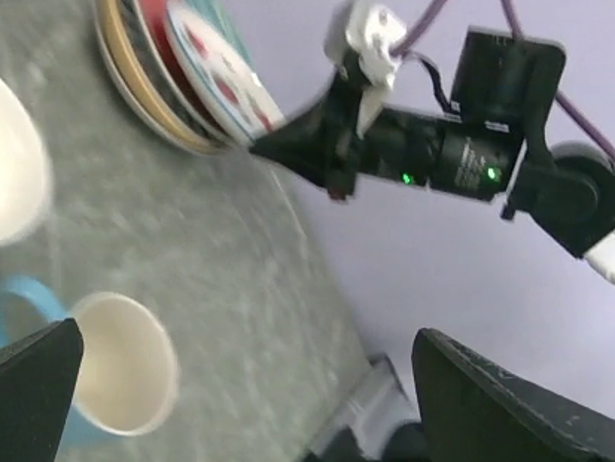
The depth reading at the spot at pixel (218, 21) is 67.3 centimeters.
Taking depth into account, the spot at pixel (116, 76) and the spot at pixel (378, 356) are 55.2 centimeters apart.
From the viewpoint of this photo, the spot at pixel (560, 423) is 8.5 centimeters away.
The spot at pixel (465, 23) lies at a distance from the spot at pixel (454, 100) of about 35.0 centimeters.
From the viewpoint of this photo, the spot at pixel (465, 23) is 73.7 centimeters away.
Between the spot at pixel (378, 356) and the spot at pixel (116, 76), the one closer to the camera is the spot at pixel (116, 76).
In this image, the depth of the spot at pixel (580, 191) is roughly 39.7 centimeters.
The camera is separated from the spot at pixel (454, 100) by 43.6 centimeters.
